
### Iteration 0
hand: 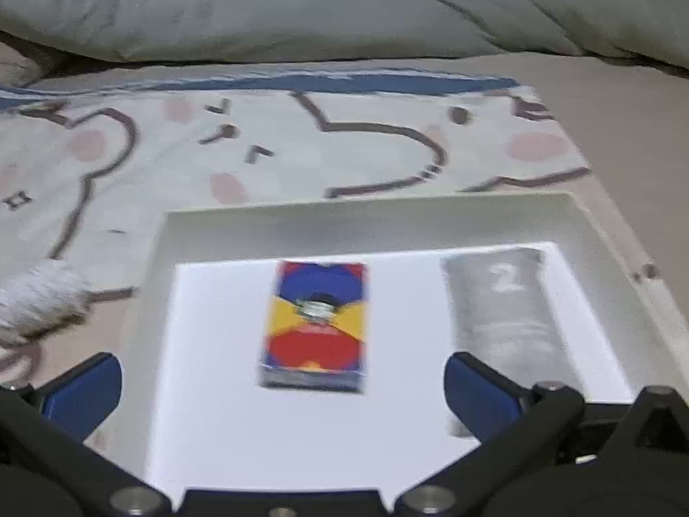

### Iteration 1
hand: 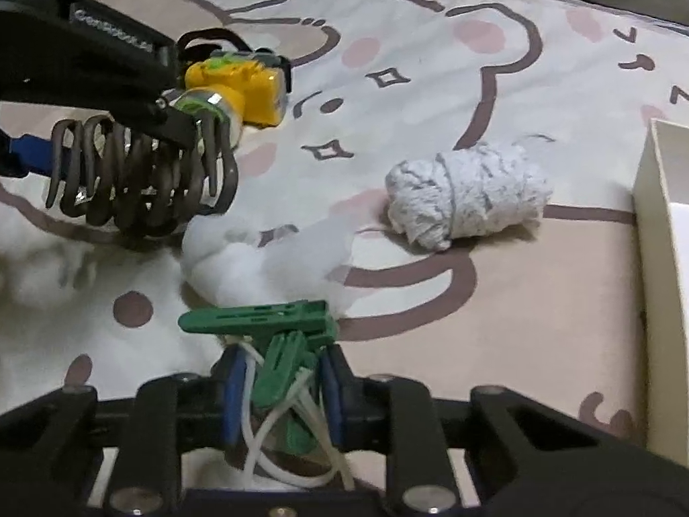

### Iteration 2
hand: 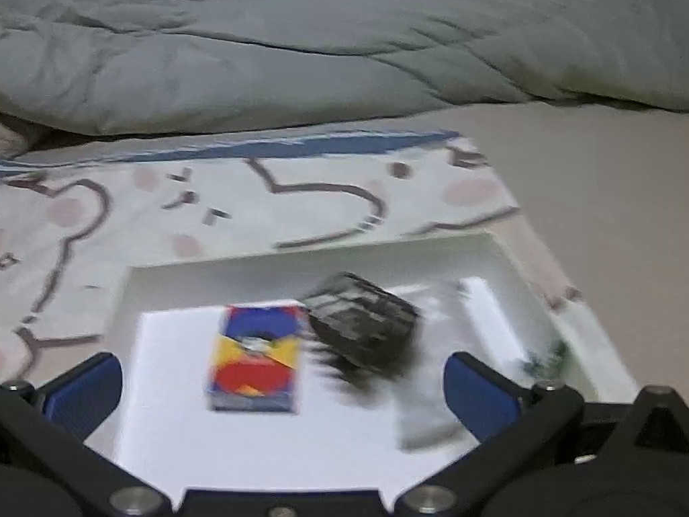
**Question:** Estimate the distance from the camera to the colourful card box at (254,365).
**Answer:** around 34.3cm

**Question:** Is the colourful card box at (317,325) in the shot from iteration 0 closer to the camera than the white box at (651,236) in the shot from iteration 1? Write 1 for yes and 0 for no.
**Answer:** 0

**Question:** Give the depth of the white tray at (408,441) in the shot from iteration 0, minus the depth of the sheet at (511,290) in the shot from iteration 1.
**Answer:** 4.9cm

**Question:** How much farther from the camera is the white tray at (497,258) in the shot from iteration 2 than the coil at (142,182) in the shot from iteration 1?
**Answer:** 16.3cm

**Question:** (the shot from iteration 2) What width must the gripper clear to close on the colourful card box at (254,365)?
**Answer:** around 6.2cm

